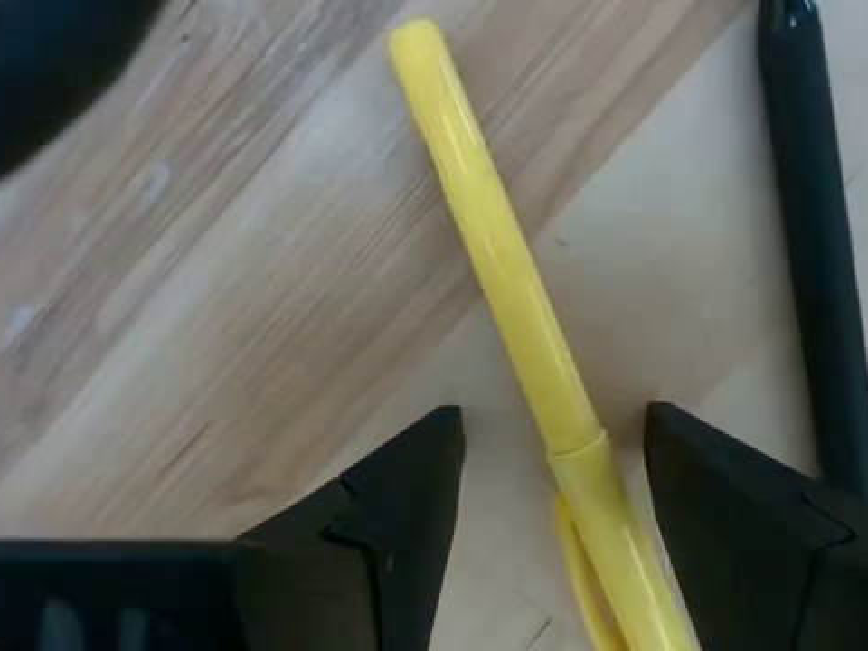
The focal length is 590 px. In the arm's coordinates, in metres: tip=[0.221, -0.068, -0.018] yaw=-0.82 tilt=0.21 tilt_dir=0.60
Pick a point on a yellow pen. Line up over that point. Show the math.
Yellow pen: at (516, 308)
Spot straight below the gripper: (555, 434)
Error right in the picture ≈ -0.009 m
Error up in the picture ≈ 0.024 m
Picture right, in the arm's axes = (cos(yaw), sin(yaw)) = (cos(-0.82), sin(-0.82)) = (0.682, -0.731)
Picture up, in the arm's axes = (-sin(yaw), cos(yaw)) = (0.731, 0.682)
Move = error right × picture right + error up × picture up = -0.009 × (0.682, -0.731) + 0.024 × (0.731, 0.682) = (0.011, 0.023) m
Target = tip + move = (0.221, -0.068) + (0.011, 0.023) = (0.232, -0.045) m
Distance to move = √(0.011² + 0.023²) = 0.025 m
Lined up before moving (within 0.02 m)? 0.025 ≥ 0.02, so no
